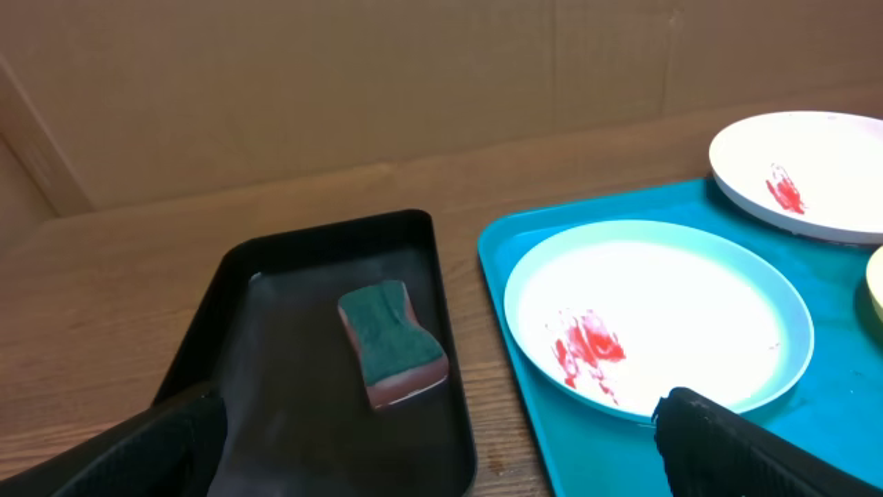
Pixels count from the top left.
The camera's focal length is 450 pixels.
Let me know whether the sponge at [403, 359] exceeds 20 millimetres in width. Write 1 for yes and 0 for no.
1
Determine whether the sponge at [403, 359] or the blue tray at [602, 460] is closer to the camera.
the blue tray
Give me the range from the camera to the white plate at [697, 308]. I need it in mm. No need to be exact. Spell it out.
three hundred twelve millimetres
